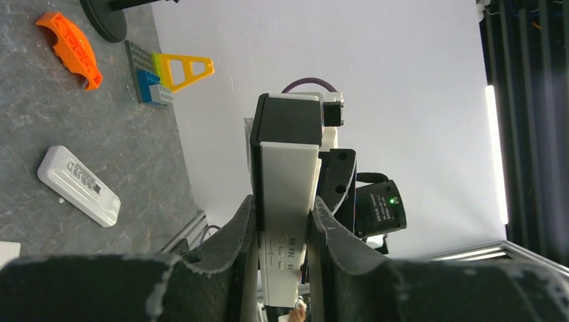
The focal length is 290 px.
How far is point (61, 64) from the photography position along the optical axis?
0.39m

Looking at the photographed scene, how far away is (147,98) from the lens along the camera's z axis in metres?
0.59

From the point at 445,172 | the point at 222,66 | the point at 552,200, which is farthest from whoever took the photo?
the point at 552,200

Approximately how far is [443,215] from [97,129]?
93.8cm

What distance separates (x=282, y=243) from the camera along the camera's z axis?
5.26 inches

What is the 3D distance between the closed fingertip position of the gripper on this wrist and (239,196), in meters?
0.74

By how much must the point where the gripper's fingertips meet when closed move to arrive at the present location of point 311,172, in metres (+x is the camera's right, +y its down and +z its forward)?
(0.010, -0.016, -0.050)

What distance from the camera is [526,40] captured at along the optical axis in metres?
2.00

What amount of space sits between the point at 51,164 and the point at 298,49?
69.0cm

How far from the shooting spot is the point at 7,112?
29.7 cm

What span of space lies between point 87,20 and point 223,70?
0.40 meters

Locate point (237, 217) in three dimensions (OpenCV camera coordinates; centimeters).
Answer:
(-1.9, 2.1, 10.8)

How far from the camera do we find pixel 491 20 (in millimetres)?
2174

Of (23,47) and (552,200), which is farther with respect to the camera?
(552,200)

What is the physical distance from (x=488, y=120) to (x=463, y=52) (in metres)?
0.22

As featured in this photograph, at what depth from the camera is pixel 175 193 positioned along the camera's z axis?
2.278 feet

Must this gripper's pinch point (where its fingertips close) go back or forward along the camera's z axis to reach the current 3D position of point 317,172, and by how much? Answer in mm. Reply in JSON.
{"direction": "back", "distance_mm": 45}

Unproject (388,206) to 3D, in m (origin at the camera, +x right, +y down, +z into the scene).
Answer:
(0.104, 0.047, 0.299)

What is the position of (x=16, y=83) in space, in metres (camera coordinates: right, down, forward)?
(-0.298, -0.085, 0.313)

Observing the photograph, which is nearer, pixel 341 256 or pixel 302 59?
pixel 341 256

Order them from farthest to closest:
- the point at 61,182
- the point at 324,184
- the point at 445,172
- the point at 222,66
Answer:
the point at 445,172 → the point at 222,66 → the point at 61,182 → the point at 324,184

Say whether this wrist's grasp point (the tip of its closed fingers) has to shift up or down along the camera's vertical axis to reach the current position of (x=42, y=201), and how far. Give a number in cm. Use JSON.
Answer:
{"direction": "down", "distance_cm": 2.5}

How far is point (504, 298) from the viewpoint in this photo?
32 mm

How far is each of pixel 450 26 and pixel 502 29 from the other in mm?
1790

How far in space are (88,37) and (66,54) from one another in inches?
4.00

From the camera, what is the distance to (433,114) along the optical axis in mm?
878

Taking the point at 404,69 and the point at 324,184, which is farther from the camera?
the point at 404,69
